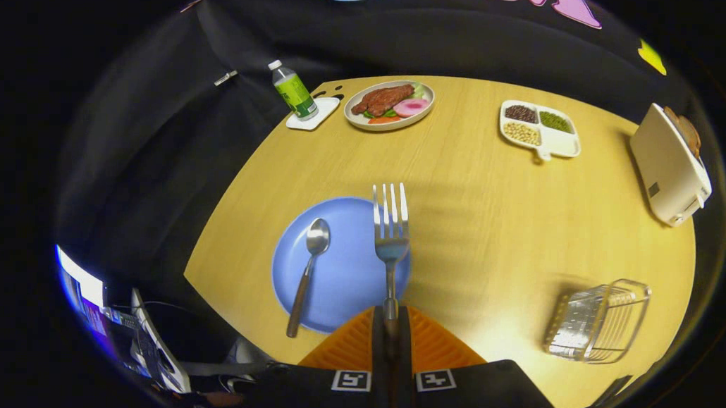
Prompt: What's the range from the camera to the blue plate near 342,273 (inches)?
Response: 11.7

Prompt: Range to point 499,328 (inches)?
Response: 7.6

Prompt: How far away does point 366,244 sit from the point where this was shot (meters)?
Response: 0.309

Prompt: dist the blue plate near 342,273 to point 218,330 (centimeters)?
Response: 124.6

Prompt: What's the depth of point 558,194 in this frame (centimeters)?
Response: 25.4

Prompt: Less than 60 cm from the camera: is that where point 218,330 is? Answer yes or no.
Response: no

